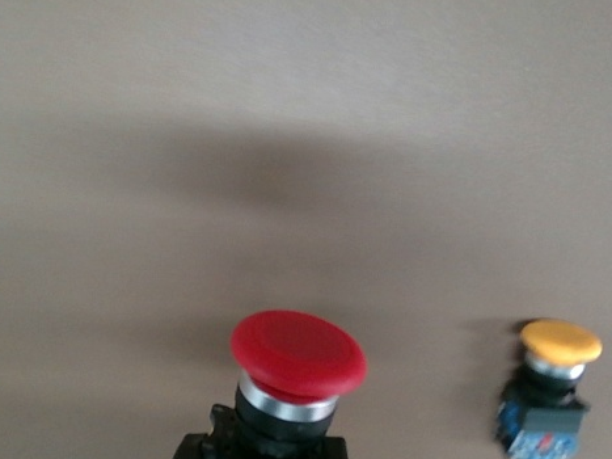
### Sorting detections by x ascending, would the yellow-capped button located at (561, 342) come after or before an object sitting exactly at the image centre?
After

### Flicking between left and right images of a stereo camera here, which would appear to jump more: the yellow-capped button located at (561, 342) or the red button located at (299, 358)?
The red button

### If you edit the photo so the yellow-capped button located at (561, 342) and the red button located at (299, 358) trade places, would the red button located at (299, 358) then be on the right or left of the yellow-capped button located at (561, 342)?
Right

